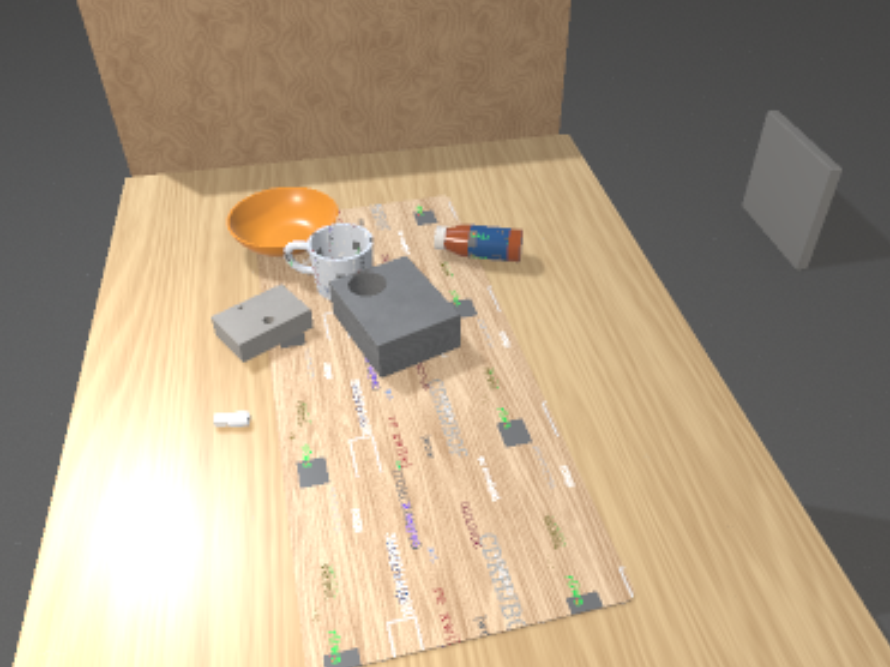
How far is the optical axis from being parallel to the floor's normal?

49 degrees.

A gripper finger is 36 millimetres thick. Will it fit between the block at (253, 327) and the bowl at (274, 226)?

Yes.

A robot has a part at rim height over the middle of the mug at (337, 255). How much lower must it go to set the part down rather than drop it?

60 millimetres.

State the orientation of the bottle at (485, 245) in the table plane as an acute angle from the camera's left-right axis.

11 degrees.

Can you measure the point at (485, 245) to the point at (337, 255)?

188 millimetres.

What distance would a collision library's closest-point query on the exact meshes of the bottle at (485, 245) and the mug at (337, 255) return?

87 millimetres.

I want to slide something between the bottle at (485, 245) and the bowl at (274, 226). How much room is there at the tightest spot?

130 millimetres.

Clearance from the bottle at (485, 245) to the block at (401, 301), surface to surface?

69 millimetres.

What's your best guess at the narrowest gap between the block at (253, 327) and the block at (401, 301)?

30 millimetres.

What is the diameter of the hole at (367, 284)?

45 millimetres.

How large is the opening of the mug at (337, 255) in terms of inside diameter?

71 millimetres.

